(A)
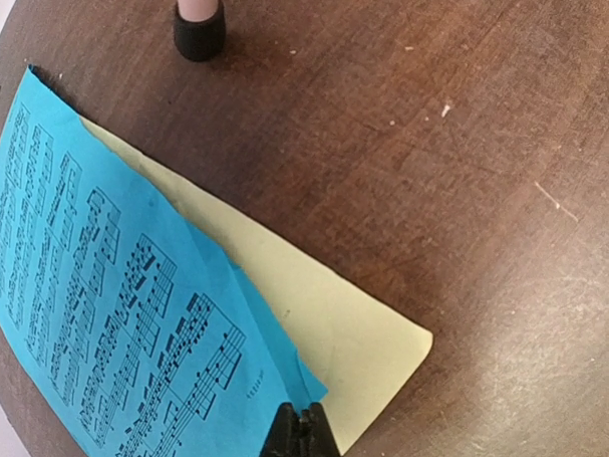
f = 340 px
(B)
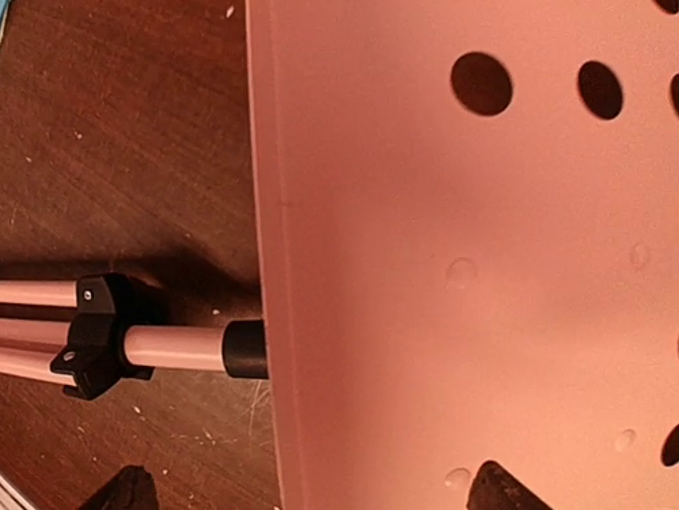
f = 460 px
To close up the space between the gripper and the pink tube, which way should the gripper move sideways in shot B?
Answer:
left
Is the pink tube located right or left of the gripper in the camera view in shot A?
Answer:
left
